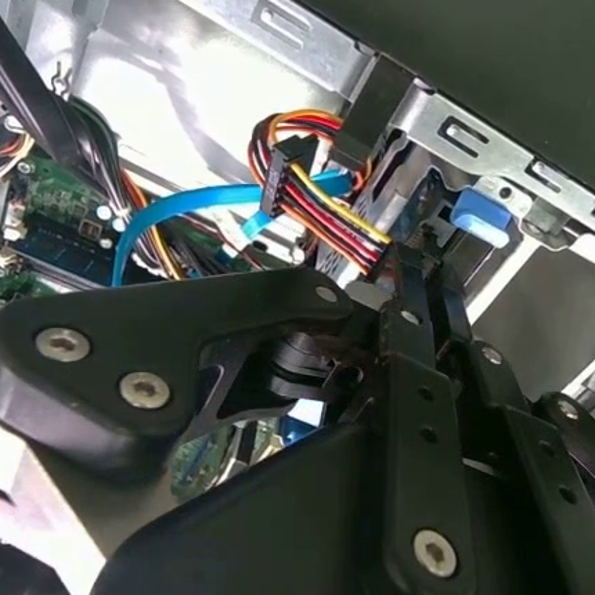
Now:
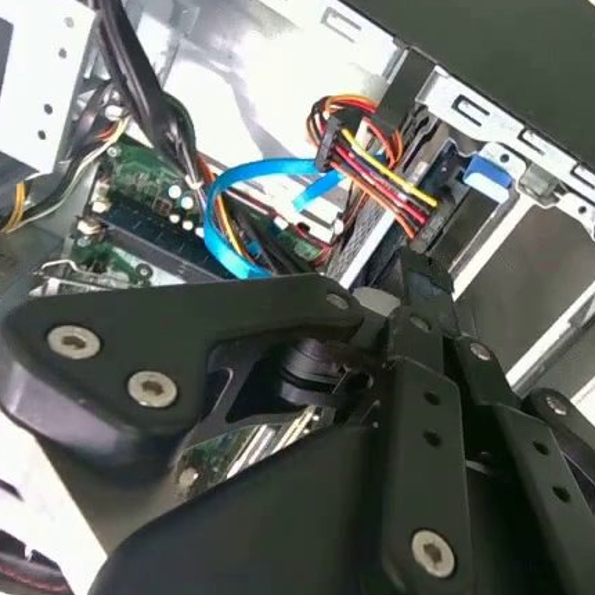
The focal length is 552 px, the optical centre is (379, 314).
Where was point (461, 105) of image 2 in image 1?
[451, 130]
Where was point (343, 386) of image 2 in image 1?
on the gripper
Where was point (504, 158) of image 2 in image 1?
[505, 192]
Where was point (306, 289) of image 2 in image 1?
on the gripper
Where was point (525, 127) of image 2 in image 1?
[535, 158]
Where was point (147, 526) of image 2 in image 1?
on the gripper
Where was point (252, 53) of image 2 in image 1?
[187, 50]
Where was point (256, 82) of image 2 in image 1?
[194, 80]
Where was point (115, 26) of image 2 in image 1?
out of view
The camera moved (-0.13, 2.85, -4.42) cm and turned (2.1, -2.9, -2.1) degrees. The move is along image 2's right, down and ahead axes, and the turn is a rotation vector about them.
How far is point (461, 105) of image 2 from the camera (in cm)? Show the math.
Match in image 1: (451, 130)
Lens distortion: small
Corrected for the turn = (451, 130) rotated by (-2.1, 2.9, 2.1) degrees = (485, 154)
Parallax in y = 154 - 105 = 49 px
Pixels from centre = 154 - 314 = -160 px
Depth = (focal length × move down - pixels from centre × move ahead) / parallax = (552 × 2.85 - (-160) × (-4.42)) / 49 = (1573.2 - 707.2) / 49 = 866 / 49 = 17.7 cm
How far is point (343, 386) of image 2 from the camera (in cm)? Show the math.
Match in image 1: it moves with the camera, so can't triangulate
Depth ≈ 10.9 cm
